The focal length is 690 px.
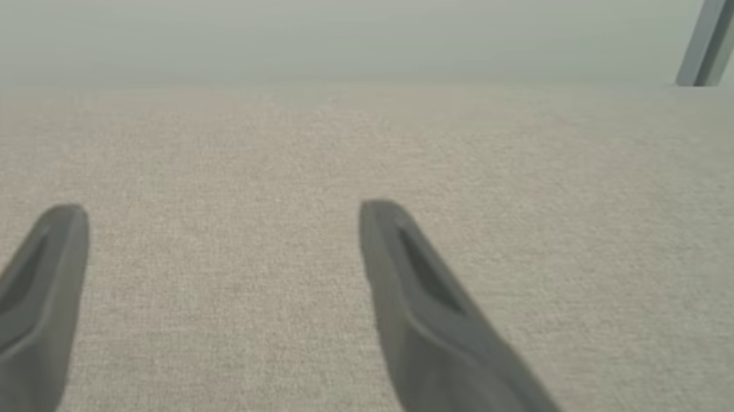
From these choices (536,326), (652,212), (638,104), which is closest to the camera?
(536,326)

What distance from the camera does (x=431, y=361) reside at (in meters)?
0.082

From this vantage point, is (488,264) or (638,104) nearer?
(488,264)

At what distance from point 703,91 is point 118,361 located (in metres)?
0.504

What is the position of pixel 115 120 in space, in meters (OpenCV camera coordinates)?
(-0.169, -0.058, 0.440)

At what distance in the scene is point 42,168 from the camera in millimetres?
372

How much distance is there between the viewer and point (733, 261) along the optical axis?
372 millimetres

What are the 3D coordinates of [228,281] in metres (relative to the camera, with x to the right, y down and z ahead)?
(-0.063, 0.035, 0.310)

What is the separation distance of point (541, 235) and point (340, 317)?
123mm

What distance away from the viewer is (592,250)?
1.189ft

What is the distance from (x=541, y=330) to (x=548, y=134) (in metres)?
0.194

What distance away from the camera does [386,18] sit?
82.5 centimetres

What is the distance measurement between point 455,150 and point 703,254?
14.3cm

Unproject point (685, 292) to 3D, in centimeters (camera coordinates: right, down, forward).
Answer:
(14.4, 3.9, 34.5)

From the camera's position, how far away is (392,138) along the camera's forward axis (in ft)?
1.455

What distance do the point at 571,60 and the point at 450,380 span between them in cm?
88.3

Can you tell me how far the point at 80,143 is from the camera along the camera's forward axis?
1.318ft

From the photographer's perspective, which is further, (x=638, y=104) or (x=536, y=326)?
(x=638, y=104)

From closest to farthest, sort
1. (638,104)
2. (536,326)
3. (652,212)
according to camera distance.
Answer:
(536,326)
(652,212)
(638,104)

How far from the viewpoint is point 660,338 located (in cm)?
31.7

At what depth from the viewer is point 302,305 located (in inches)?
11.96

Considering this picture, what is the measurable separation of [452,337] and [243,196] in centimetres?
29.9
